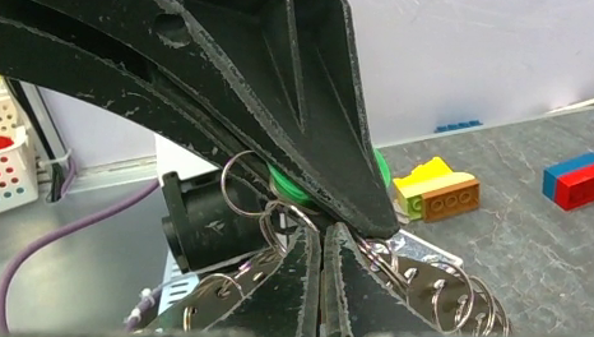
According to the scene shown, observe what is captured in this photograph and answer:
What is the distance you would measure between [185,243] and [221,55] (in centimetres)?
29.3

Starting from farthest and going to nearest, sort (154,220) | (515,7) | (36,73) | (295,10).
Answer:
(515,7)
(154,220)
(295,10)
(36,73)

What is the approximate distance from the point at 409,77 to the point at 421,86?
0.02m

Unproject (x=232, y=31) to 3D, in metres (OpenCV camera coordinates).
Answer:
(-0.018, -0.039, 0.160)

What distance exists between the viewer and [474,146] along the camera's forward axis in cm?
67.9

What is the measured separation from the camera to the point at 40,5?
5.47 inches

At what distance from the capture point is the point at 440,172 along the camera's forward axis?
0.59m

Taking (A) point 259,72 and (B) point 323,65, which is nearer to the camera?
(A) point 259,72

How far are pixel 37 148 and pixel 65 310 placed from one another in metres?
0.28

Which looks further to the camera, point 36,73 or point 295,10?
point 295,10

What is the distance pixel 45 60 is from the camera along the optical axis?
143mm

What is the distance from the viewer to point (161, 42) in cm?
13.7

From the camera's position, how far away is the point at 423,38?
0.72 m

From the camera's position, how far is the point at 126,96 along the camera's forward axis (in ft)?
0.49

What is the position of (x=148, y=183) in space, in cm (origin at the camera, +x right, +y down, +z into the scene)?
(-19.3, 1.9, 73.3)

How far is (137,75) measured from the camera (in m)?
0.15

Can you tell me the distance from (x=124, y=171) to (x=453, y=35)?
0.48 meters

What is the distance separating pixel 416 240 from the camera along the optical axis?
537mm

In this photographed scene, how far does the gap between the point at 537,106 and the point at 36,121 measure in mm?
690

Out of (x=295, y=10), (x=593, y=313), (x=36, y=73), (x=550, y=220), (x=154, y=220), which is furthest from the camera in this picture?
(x=154, y=220)

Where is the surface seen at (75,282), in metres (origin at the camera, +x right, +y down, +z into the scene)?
(-0.229, 0.119, 0.586)

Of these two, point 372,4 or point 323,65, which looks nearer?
point 323,65

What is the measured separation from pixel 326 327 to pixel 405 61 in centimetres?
69.2
